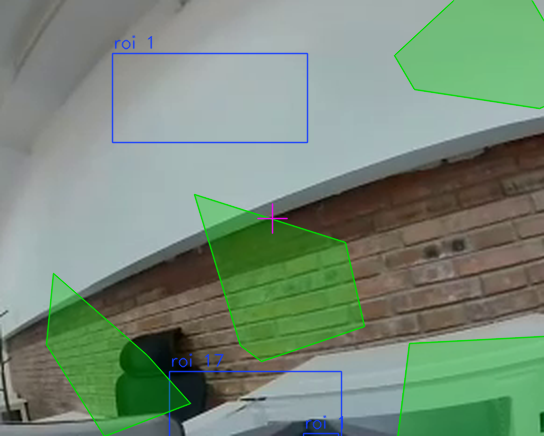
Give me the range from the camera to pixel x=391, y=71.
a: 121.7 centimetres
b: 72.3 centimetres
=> b
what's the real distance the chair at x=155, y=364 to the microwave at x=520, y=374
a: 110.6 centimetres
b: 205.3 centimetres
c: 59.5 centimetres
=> a
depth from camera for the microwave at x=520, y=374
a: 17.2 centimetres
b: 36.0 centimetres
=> a
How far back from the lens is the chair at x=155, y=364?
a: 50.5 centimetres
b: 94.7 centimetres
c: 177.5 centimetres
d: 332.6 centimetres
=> b
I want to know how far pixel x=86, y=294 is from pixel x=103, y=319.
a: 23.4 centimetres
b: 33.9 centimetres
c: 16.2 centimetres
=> c
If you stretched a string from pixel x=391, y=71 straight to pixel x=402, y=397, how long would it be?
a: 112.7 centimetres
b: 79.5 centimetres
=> b
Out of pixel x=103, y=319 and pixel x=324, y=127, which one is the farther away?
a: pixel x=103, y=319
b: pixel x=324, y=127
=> a
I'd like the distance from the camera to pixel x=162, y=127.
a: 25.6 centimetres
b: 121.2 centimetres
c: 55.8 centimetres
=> b
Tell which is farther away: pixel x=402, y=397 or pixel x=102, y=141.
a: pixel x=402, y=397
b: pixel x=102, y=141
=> b
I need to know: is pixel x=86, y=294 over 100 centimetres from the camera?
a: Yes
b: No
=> a
